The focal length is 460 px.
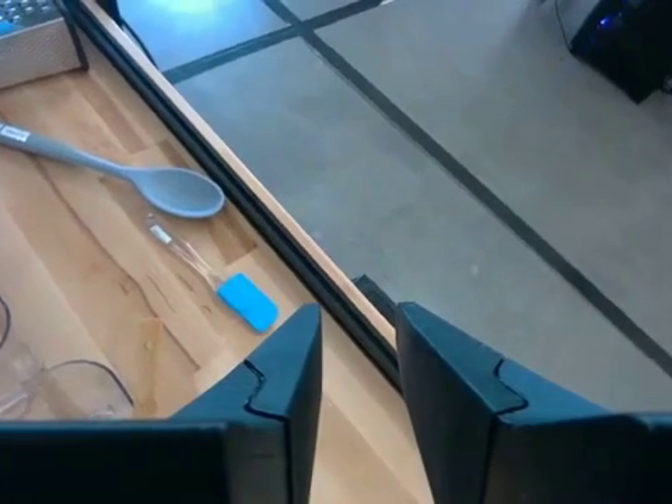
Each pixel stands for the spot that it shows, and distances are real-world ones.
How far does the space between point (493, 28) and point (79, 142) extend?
92.24 inches

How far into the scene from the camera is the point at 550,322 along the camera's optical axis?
1520mm

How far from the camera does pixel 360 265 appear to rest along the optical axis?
146.3 cm

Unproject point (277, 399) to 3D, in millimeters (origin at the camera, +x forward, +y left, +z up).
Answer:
(63, 8, -20)

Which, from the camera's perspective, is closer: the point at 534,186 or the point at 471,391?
the point at 471,391

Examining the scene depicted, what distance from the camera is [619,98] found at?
2.23 meters

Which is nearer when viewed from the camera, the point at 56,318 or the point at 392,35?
the point at 56,318

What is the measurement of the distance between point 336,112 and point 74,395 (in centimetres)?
157.1

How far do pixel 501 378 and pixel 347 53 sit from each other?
2.10 metres

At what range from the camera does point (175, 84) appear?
1.67 metres

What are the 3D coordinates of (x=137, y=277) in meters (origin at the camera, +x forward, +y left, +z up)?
(0.430, 0.189, -0.025)

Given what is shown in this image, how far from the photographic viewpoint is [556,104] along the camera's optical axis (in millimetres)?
2111

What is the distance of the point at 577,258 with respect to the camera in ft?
5.53

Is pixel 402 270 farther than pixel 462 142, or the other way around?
pixel 462 142

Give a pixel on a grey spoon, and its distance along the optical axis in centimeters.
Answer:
(108, 165), 46.3 centimeters

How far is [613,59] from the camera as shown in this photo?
2.21 m

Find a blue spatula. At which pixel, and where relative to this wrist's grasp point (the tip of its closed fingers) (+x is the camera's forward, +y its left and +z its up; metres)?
[245,297], offset (0.328, 0.095, -0.026)

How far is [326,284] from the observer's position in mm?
450

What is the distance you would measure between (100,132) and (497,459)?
54.7cm
